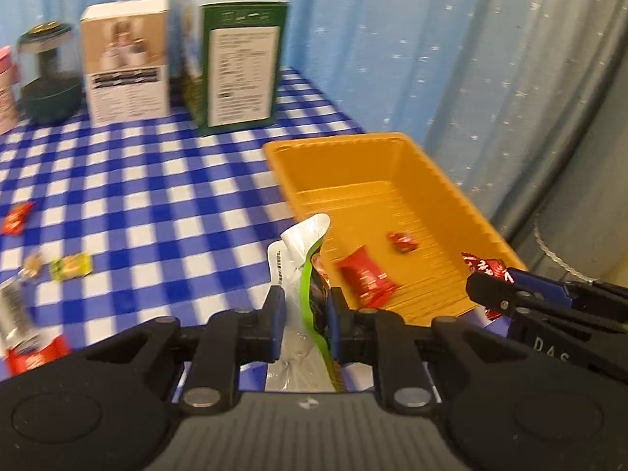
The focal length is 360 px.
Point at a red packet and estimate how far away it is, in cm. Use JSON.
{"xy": [368, 281], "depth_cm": 34.0}
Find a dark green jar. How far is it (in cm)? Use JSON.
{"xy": [48, 76], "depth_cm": 45.8}
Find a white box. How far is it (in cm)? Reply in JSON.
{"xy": [127, 64], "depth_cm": 46.3}
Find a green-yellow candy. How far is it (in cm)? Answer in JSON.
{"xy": [72, 266], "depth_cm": 30.8}
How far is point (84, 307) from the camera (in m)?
0.288
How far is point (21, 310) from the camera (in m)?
0.249
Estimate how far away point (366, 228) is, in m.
0.433
